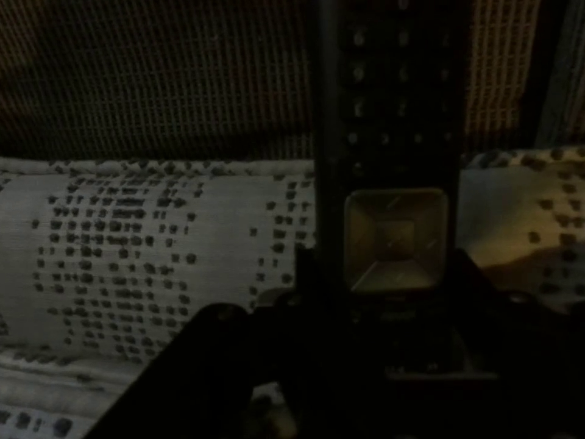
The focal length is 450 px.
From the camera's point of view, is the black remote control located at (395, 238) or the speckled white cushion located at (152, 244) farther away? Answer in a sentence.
The speckled white cushion is further away.

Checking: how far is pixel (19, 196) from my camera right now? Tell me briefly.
0.239 metres.

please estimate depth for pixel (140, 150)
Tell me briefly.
0.267 metres.

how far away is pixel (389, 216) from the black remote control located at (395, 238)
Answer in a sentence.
I get 0.007 metres.

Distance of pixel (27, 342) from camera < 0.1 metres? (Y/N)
N

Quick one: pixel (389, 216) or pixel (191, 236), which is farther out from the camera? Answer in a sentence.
Pixel (191, 236) is further.

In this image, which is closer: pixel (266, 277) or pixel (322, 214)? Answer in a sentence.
The nearer one is pixel (322, 214).

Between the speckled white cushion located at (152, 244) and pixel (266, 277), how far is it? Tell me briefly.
Around 0.059 metres.

